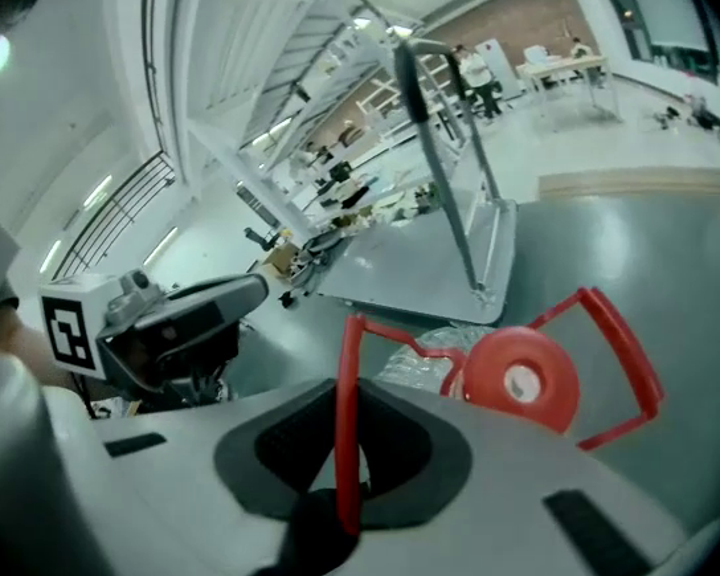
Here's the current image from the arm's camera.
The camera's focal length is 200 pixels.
Tell me how far into the scene pixel (430, 207) sits, measured from the camera. Reply in plain English.
Pixel (430, 207) sits 5.4ft from the camera.
How far is pixel (330, 298) from where the picture was taken? Reply in plain English.
The z-distance from the camera to pixel (330, 298) is 5.1ft.
If you stretched a string from pixel (430, 207) straight to pixel (286, 339), how long would it be? Reply in plain English.
Straight-line distance, pixel (430, 207) to pixel (286, 339): 5.5ft.
depth from camera for pixel (230, 371)
Reply in plain English.
The camera is separated from pixel (230, 371) by 6.2ft.
Looking at this photo, what's the depth of pixel (335, 258)? Reply in plain English.
The camera depth at pixel (335, 258) is 6.5ft.
For pixel (462, 137) and pixel (273, 183), whose distance to the camera is larger? Reply in plain English.
Of pixel (462, 137) and pixel (273, 183), the more distant from the viewpoint is pixel (273, 183).
Please tell me the depth of pixel (286, 339) as seen from the camera. Reply in plain English.
Pixel (286, 339) has a depth from the camera of 5.2ft.
